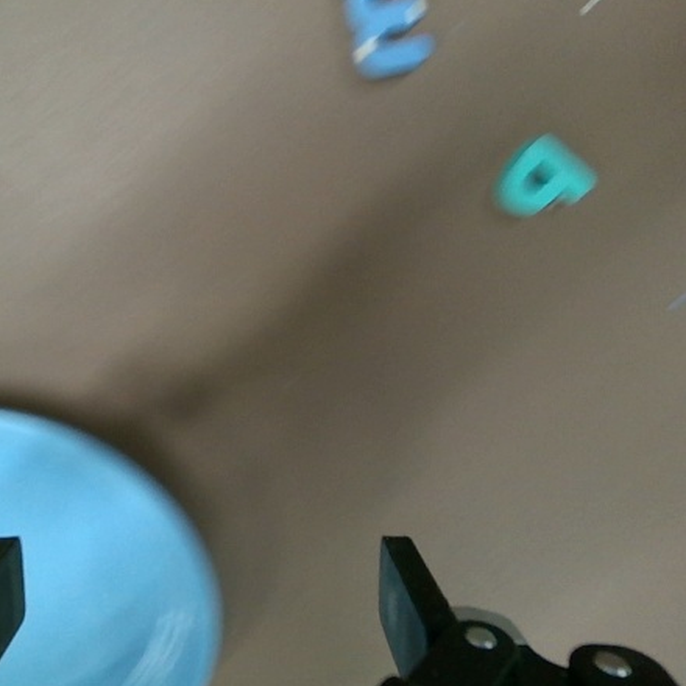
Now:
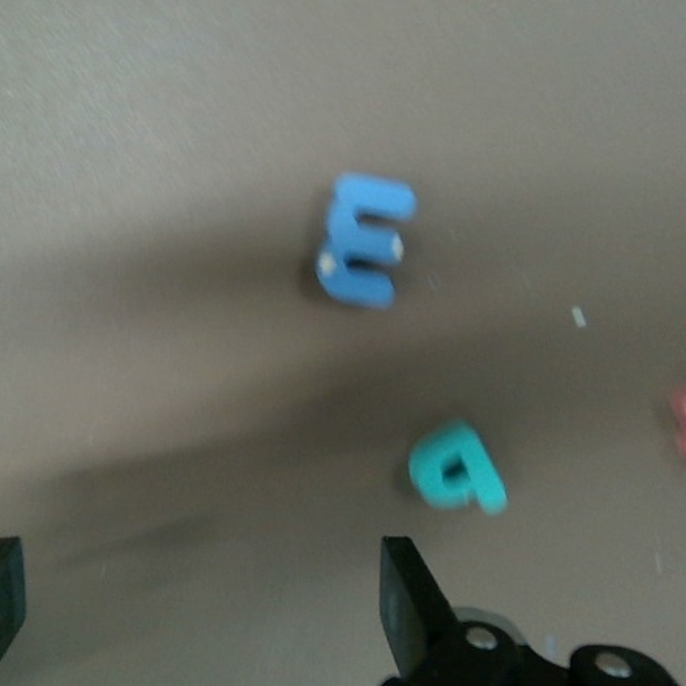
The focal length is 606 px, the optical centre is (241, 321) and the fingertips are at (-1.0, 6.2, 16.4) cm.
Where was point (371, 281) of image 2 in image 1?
[407, 43]
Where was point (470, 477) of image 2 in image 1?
[559, 177]
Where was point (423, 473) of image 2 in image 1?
[513, 193]
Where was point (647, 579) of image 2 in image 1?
out of view
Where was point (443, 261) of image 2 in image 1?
[459, 1]
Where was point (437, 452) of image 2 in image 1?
[522, 170]
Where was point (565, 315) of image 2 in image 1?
[589, 3]
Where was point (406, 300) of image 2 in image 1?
[443, 49]
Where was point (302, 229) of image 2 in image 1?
[327, 38]
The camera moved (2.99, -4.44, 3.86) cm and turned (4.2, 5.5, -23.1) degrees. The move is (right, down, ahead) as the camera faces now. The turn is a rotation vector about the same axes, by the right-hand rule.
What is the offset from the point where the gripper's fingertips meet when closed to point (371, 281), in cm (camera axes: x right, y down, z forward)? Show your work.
In image 1: (407, 43)
Lens distortion: small
Without the rotation = (407, 43) rotated by (-4.2, -5.5, 23.1) degrees = (425, 171)
Parallax in y = 171 - 281 = -110 px
Pixels from centre = 171 - 321 = -150 px
Depth = (focal length * move down - pixels from centre * move ahead) / parallax = (606 * (-4.44) - (-150) * 3.86) / (-110) = (-2690.64 - (-579)) / (-110) = -2111.64 / (-110) = 19.2 cm
Right of the camera = (x - centre x) * depth / focal length = (371 - 241) * 19.2 / 606 = 4.1 cm
Down from the camera = (y - centre y) * depth / focal length = (281 - 321) * 19.2 / 606 = -1.3 cm
From the fingertips = (right, down, depth) - fingertips = (4.1, -1.3, 19.2) - (-1.0, 6.2, 16.4) = (5.1, -7.5, 2.8) cm
Between the fingers? no
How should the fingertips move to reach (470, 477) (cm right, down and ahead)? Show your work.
In image 1: (559, 177)
Lens distortion: small
Without the rotation = (559, 177) rotated by (-4.2, -5.5, 23.1) degrees = (508, 345)
Parallax in y = 345 - 477 = -132 px
Pixels from centre = 345 - 321 = 24 px
Depth = (focal length * move down - pixels from centre * move ahead) / parallax = (606 * (-4.44) - 24 * 3.86) / (-132) = (-2690.64 - 92.64) / (-132) = -2783.28 / (-132) = 21.1 cm
Right of the camera = (x - centre x) * depth / focal length = (470 - 241) * 21.1 / 606 = 8.0 cm
Down from the camera = (y - centre y) * depth / focal length = (477 - 321) * 21.1 / 606 = 5.4 cm
From the fingertips = (right, down, depth) - fingertips = (8.0, 5.4, 21.1) - (-1.0, 6.2, 16.4) = (9.0, -0.8, 4.7) cm
Between the fingers? no
